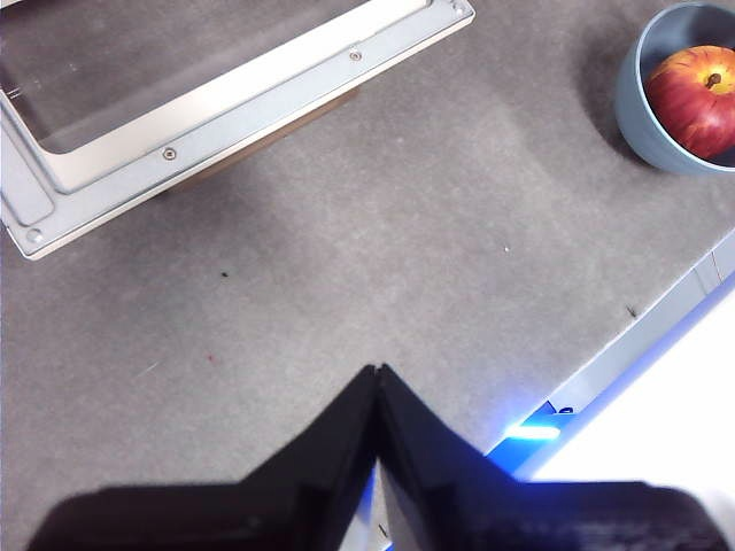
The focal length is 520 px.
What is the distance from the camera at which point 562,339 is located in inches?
13.79

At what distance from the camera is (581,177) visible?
1.238 ft

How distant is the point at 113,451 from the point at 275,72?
22.7 centimetres

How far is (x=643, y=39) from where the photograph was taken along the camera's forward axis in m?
0.34

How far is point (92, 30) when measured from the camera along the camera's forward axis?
0.33m

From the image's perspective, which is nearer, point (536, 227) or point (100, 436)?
point (100, 436)

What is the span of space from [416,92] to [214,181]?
0.15 m

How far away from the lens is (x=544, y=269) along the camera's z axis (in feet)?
1.17

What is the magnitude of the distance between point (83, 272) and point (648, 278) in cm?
36.8

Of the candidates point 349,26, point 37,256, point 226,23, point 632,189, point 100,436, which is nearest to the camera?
point 37,256

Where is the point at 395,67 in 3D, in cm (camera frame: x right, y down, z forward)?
(1.4, -14.5, 36.3)

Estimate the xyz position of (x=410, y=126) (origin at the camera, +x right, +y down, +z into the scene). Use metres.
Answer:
(0.024, -0.102, 0.357)

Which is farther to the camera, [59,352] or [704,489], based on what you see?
[704,489]

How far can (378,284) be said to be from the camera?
33.2 centimetres

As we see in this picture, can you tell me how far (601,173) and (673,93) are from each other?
0.220ft

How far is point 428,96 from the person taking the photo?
1.194 ft

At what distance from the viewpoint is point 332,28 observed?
0.31 metres

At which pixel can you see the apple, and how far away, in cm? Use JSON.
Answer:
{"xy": [696, 96], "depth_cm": 34.8}
